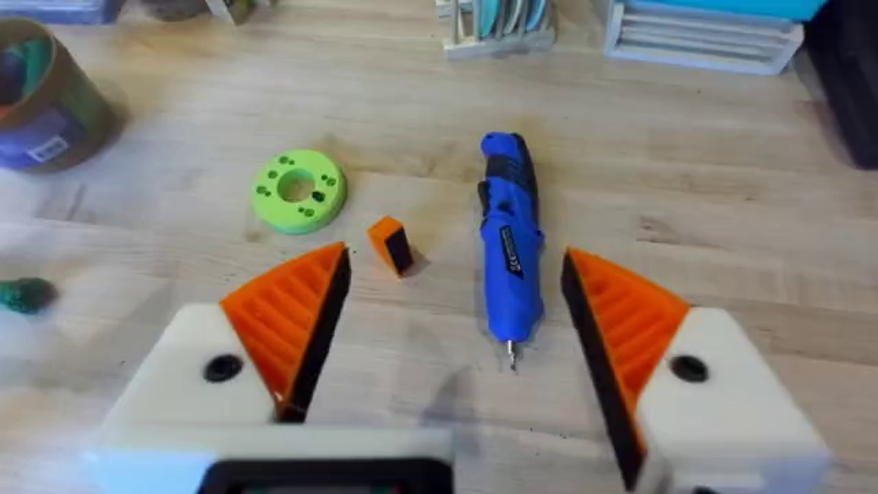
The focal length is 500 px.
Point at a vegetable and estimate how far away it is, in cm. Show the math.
Position in the image: (21, 294)
Opposite edges: (28, 277), (28, 314)
Span in the image = 314 - 277 = 37 px
Real span: about 3.4 cm
Depth = focal length * real span / span in the image = 500 * 3.4 / 37 = 45.9 cm
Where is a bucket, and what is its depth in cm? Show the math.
Position in the image: (44, 84)
Opposite edges: (56, 39), (56, 170)
Span in the image = 170 - 39 = 131 px
Real span: about 13.1 cm
Depth = focal length * real span / span in the image = 500 * 13.1 / 131 = 50.0 cm
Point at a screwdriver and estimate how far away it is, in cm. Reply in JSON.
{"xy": [511, 250], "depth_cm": 42.8}
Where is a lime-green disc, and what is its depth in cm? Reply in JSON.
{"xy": [298, 191], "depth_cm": 50.8}
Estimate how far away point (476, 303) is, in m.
0.456
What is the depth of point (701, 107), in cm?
53.2
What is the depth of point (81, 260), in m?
0.494
